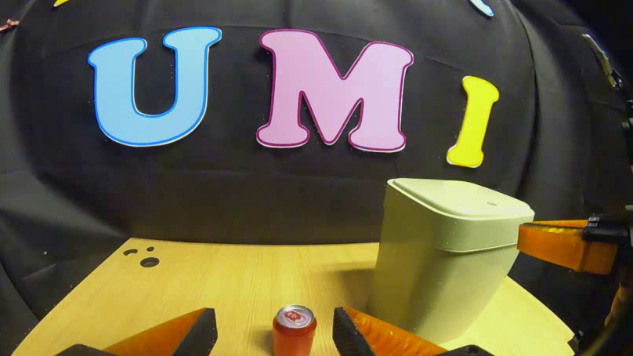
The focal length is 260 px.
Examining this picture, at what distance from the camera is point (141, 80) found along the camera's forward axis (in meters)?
0.426

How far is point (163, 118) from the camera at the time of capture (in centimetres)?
46.9

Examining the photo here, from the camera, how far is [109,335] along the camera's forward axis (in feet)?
0.782

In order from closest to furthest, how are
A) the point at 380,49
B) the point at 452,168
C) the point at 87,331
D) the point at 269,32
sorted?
1. the point at 87,331
2. the point at 269,32
3. the point at 380,49
4. the point at 452,168

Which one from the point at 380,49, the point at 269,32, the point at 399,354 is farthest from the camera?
the point at 380,49

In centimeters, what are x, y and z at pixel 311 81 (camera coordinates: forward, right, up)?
(50.6, -0.3, 23.4)

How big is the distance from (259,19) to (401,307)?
662 mm

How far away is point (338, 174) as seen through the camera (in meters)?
0.598

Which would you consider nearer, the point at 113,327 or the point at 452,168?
the point at 113,327

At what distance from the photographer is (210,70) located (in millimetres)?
463

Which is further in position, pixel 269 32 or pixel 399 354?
pixel 269 32

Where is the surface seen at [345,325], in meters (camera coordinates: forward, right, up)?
(0.120, 0.020, -0.093)

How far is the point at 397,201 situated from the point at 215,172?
0.407 meters

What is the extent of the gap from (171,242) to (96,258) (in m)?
0.283

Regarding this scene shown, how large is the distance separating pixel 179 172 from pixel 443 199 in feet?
1.775

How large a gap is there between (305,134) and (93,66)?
0.569 m

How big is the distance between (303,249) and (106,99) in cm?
69.1

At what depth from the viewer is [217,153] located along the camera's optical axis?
1.739ft

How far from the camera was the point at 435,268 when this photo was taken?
24.7 cm

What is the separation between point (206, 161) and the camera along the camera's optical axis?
0.532 m

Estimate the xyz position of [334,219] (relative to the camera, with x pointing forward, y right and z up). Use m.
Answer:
(0.652, 0.048, -0.121)

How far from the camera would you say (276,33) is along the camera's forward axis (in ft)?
1.504

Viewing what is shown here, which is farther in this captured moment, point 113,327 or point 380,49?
point 380,49
